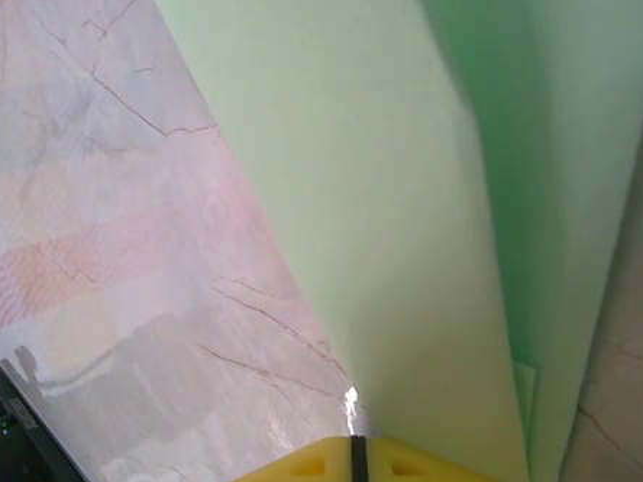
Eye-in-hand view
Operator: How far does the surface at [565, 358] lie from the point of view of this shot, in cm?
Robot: 5.9
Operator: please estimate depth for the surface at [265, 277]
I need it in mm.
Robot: 101
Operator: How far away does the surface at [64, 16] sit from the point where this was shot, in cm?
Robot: 12.9
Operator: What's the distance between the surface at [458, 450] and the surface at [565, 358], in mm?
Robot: 25
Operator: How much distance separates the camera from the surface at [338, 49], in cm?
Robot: 6.9
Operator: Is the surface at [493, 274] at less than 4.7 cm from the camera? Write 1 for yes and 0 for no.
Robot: 0
